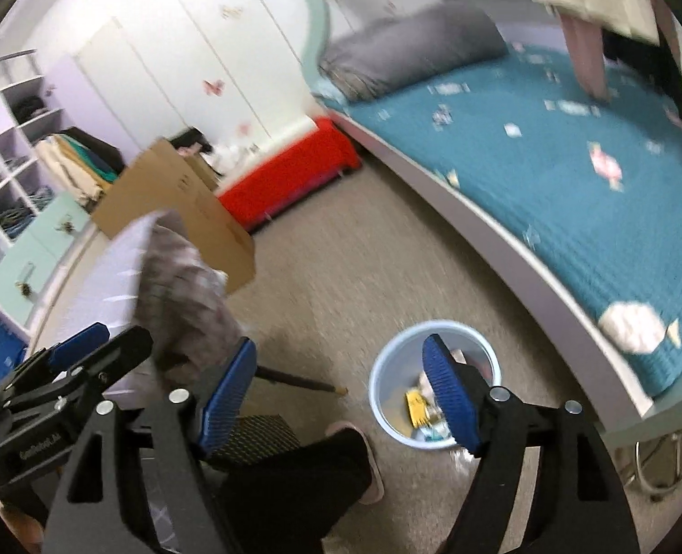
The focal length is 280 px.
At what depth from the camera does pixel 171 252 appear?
0.344 m

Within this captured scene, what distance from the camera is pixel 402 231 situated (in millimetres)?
1122

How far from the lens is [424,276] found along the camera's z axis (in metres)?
0.941

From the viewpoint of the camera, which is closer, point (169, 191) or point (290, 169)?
point (169, 191)

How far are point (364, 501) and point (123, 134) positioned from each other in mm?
2185

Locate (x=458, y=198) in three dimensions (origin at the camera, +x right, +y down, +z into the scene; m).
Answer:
(0.240, -0.159, 0.518)

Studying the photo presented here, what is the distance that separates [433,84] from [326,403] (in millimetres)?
1281

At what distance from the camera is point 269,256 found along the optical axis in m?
1.456

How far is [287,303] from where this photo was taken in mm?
1174

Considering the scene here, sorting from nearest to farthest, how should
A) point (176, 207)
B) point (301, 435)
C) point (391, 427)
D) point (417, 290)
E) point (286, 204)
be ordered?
point (391, 427), point (301, 435), point (417, 290), point (176, 207), point (286, 204)

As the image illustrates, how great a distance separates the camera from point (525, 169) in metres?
0.428

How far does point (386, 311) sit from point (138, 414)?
0.898 metres

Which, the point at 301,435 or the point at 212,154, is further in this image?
the point at 212,154

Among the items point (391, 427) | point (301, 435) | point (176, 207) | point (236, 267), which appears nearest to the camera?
point (391, 427)

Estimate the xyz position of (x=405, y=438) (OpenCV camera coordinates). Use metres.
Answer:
(0.112, 0.284, 0.422)

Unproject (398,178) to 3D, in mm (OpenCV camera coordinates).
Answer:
(298, -507, 1359)

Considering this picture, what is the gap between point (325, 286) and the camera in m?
1.135

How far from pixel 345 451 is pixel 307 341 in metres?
0.539

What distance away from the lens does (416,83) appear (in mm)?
972

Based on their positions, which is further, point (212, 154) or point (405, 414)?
point (212, 154)

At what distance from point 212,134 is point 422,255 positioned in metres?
1.471

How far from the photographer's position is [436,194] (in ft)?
2.096

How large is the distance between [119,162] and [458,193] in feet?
5.634
